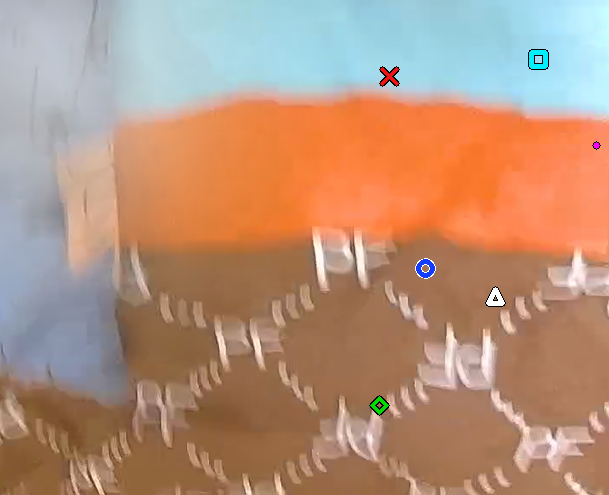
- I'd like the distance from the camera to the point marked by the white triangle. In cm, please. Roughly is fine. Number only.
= 26
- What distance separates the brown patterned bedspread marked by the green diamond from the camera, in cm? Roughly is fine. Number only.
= 31
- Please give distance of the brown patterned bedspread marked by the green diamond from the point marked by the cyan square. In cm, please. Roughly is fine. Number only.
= 19
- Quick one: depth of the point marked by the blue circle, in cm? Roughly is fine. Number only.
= 26
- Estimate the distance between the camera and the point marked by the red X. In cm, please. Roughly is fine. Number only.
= 20
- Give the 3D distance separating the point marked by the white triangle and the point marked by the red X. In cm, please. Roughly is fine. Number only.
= 11
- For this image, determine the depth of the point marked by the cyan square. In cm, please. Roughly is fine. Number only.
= 17
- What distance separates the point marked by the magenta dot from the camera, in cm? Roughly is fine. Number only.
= 19
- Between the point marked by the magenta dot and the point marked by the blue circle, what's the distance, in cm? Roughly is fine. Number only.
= 9
